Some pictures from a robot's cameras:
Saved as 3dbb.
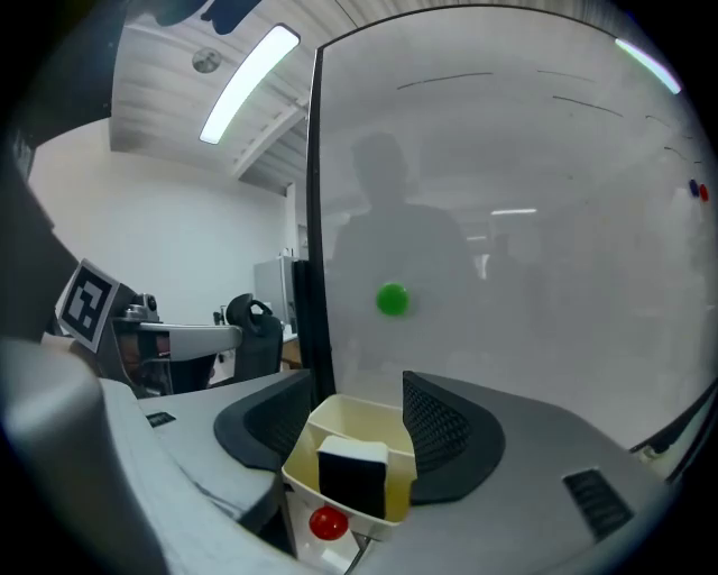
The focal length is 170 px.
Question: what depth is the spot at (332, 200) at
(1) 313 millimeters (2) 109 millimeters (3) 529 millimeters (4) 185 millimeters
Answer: (4)

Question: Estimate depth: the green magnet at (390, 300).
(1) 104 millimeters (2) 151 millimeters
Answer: (2)

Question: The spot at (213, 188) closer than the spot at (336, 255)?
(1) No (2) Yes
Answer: (1)

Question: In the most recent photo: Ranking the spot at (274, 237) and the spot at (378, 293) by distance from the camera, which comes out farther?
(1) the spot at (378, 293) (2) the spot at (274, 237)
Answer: (2)

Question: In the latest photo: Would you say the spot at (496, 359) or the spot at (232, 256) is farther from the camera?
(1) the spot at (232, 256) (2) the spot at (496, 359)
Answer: (1)

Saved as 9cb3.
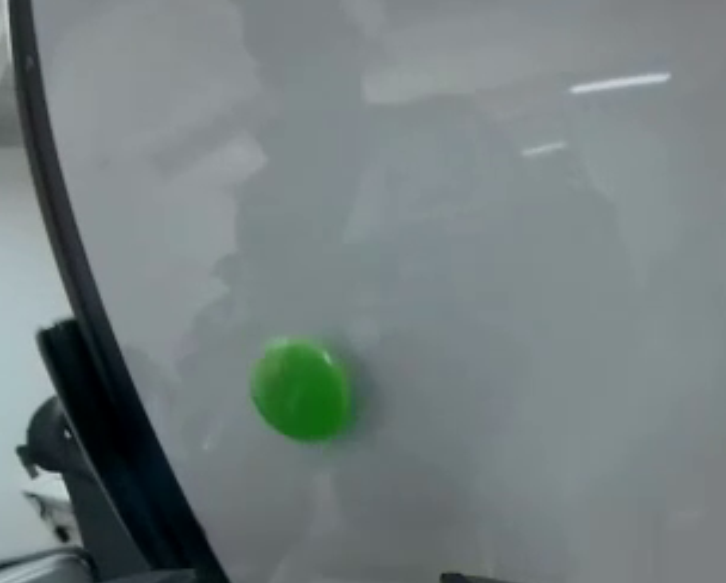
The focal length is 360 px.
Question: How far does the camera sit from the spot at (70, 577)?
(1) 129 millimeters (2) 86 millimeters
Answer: (2)

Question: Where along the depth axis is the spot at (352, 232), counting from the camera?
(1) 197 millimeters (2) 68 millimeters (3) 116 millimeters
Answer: (3)

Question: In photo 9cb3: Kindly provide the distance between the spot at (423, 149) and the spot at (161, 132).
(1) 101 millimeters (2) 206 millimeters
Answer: (1)

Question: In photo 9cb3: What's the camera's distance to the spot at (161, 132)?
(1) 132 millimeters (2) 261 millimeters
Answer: (1)

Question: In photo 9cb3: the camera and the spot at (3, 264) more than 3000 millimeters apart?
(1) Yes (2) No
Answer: (2)

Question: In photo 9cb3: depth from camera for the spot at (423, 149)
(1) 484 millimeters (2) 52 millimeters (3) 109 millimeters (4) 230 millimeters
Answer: (3)

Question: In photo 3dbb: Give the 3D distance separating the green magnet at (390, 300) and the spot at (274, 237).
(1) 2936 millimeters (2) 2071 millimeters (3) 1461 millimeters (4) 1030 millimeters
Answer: (1)

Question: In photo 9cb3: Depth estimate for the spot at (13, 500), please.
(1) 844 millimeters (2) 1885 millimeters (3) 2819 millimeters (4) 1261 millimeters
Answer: (4)

